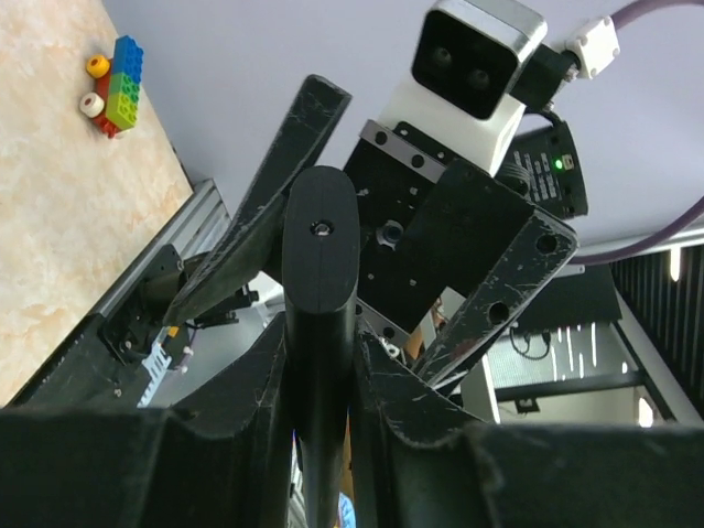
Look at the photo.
Determine whether the point at (54, 172) is positioned farther from the camera than the point at (6, 419). Answer yes or no.
Yes.
What's the depth to the point at (326, 345)? Answer in a sentence.
The image puts the point at (326, 345) at a depth of 4.0 in.
At what distance from the camera does the point at (36, 203) appear? Answer in a sentence.
The image puts the point at (36, 203) at a depth of 18.3 in.
Say whether the point at (239, 107) is located less than 40 in from the camera that shot this. Answer yes or no.
Yes.
Checking: how far is the point at (304, 347) from my camera right now? Answer in a sentence.
The z-distance from the camera to the point at (304, 347) is 4.0 in.
is the point at (688, 407) further away than 78 in from cam
Answer yes or no.
Yes.
